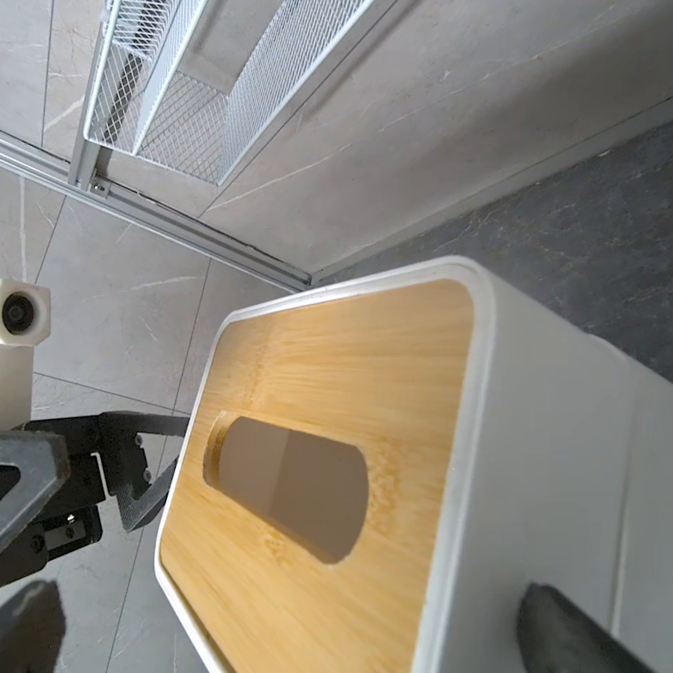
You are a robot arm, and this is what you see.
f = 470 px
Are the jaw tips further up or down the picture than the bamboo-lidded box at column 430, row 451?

down

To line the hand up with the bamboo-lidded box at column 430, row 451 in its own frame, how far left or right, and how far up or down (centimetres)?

3 cm right; 2 cm up

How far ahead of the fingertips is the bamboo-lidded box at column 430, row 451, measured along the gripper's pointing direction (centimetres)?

approx. 2 cm

